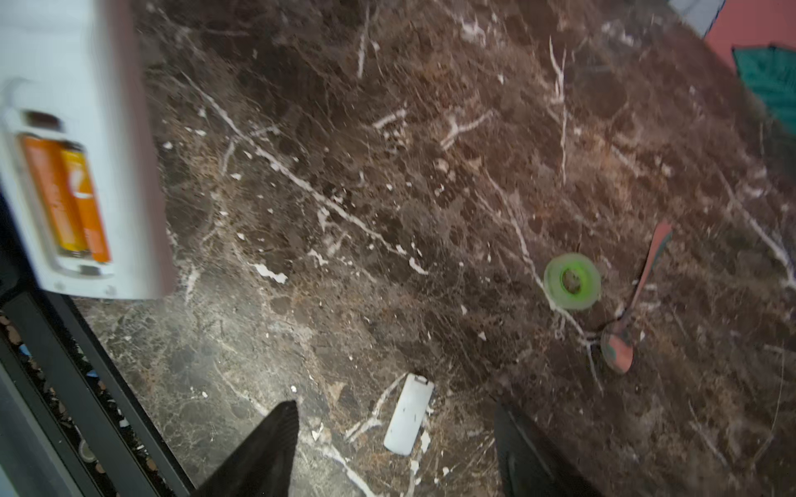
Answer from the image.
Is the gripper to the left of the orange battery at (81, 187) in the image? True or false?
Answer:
False.
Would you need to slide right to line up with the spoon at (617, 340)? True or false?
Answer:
True.
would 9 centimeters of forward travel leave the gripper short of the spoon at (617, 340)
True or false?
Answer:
True.
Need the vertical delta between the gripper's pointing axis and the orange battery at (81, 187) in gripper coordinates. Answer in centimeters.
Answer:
Up: 6.2 centimeters.
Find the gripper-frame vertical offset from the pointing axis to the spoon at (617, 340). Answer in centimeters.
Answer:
Down: 9.7 centimeters.
